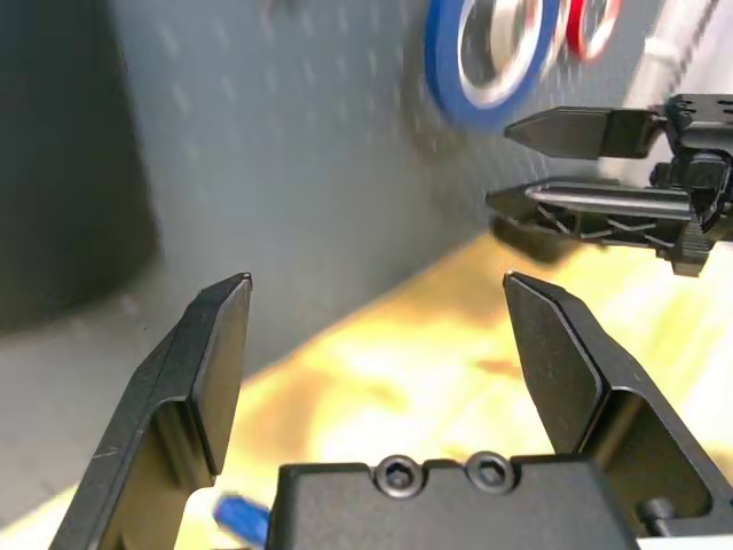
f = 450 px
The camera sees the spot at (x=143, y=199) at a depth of 0.20 meters.
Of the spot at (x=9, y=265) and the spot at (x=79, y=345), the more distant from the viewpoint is the spot at (x=79, y=345).
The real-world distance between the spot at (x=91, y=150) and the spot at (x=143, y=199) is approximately 0.03 meters.
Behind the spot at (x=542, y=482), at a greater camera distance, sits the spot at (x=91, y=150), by 0.11 meters.
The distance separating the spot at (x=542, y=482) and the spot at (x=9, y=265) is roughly 0.20 meters.
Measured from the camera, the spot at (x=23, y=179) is 0.16 meters away.
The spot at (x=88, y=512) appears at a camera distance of 0.06 meters.
